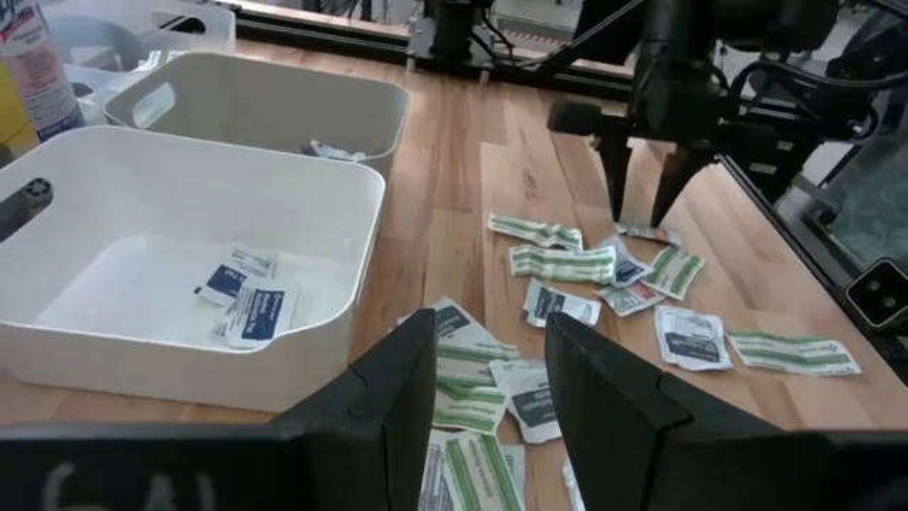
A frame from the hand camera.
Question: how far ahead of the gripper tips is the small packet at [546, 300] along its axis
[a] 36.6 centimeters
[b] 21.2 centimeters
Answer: b

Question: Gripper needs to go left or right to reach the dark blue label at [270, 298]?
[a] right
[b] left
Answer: b

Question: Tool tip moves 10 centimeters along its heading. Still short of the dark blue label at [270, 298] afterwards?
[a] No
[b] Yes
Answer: b

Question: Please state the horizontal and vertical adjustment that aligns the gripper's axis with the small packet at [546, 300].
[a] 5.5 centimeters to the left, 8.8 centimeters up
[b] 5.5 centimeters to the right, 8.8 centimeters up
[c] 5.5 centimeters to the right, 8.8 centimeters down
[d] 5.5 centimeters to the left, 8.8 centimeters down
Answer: c

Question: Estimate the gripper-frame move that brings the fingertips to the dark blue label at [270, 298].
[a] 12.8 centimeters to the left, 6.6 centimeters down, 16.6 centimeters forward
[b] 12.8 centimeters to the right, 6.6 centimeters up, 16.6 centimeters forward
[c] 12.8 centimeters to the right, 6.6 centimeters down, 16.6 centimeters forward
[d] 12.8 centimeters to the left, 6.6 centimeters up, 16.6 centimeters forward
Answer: a

